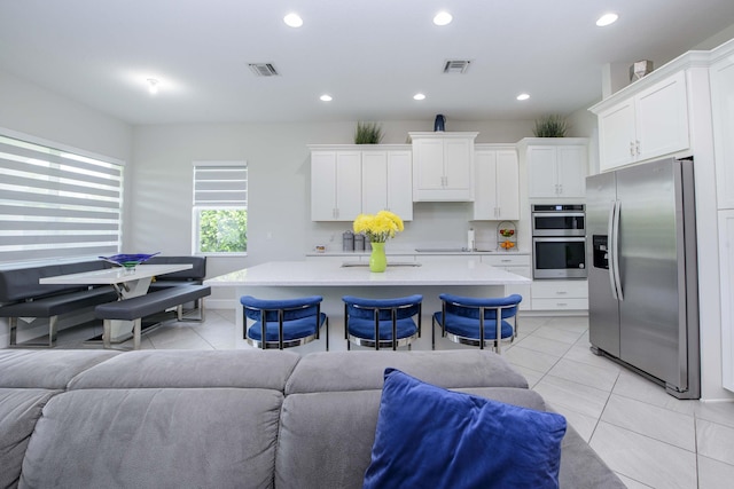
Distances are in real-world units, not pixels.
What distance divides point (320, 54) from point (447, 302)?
2.77m

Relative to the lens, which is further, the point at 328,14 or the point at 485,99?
the point at 485,99

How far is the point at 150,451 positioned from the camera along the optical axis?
79cm

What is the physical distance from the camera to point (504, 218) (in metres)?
4.58

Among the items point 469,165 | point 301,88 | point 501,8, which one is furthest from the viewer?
point 469,165

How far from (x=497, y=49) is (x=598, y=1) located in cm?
83

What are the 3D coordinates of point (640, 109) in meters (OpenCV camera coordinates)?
(2.35, -1.16, 2.60)

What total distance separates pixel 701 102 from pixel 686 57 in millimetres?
339

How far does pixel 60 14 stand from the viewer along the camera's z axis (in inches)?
99.3

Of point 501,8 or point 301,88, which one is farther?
point 301,88

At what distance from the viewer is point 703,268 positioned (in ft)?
7.08

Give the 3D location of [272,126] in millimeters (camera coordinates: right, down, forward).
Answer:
(-1557, -1944, 4980)

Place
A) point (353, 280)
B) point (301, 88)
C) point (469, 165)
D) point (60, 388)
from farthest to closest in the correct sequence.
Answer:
point (469, 165)
point (301, 88)
point (353, 280)
point (60, 388)

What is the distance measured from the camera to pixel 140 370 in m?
0.97

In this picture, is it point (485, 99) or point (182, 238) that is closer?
point (485, 99)

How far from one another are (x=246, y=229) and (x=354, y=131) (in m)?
2.43

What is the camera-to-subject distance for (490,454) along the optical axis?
2.07 ft

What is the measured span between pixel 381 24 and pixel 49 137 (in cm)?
437

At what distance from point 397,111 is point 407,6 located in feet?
6.85

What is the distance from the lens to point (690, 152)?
2203 mm

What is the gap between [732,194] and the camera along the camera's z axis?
205 centimetres

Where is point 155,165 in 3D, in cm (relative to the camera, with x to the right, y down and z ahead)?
(-353, -132, 505)

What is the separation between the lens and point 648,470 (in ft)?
5.11
